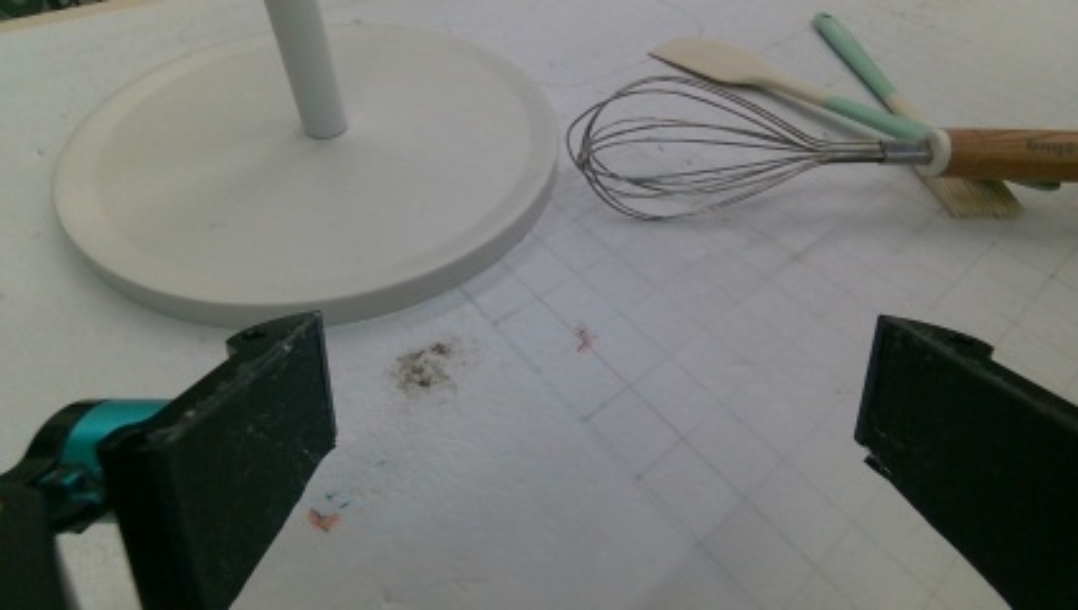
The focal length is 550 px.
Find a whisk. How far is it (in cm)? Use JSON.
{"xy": [675, 120], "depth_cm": 28.5}
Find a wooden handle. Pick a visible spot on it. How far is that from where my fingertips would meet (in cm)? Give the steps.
Where the fingertips would meet: at (586, 340), depth ~ 11.4 cm
Wooden handle: at (992, 153), depth ~ 23.0 cm
Ahead = object depth - fingertip depth = 23.0 - 11.4 = 11.6 cm
Right of the fingertips ~ 18.1 cm
Down from the fingertips ~ -7.1 cm
Total distance = sqrt(ahead**2 + right**2 + down**2) = sqrt(11.6**2 + 18.1**2 + (-7.1)**2) = 22.6 cm
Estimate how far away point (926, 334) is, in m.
0.082
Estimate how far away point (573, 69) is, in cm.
31.4
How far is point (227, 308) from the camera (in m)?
0.182
